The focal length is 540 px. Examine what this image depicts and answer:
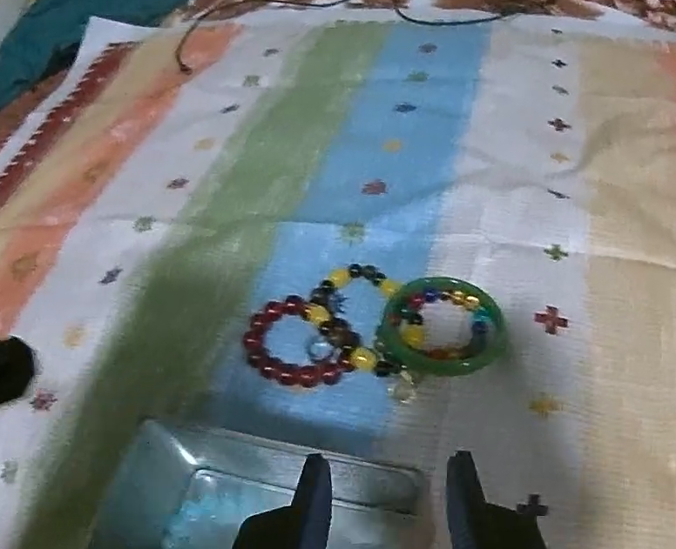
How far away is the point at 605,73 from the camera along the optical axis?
477 millimetres

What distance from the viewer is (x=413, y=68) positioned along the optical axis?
53.1cm

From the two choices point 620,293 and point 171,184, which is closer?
point 620,293

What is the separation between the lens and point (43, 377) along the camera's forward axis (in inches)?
13.78

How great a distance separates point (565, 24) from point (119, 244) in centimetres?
55.3

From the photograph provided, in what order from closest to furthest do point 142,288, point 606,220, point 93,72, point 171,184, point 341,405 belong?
1. point 341,405
2. point 606,220
3. point 142,288
4. point 171,184
5. point 93,72

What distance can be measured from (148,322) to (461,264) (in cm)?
21.8

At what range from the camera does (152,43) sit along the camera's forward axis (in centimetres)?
73.8

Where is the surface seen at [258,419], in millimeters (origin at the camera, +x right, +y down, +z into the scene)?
(-47, 83, 300)

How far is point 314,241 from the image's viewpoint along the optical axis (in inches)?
15.14

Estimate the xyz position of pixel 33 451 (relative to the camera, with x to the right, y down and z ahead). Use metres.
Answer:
(-0.210, 0.111, 0.306)

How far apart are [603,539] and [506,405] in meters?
0.089

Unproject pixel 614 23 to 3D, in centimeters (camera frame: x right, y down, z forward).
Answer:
(33.4, -33.2, 56.0)

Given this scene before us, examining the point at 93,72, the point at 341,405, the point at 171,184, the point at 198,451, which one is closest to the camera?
the point at 198,451

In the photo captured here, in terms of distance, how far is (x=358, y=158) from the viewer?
17.43 inches

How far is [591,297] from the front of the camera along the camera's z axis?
30.2cm

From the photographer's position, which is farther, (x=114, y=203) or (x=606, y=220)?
(x=114, y=203)

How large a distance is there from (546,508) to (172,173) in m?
0.420

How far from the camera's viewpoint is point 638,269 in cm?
30.9

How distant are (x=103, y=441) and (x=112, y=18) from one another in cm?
74.8

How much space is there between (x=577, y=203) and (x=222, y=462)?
0.291m

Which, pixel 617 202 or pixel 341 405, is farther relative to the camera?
pixel 617 202

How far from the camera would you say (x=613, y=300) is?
11.69 inches
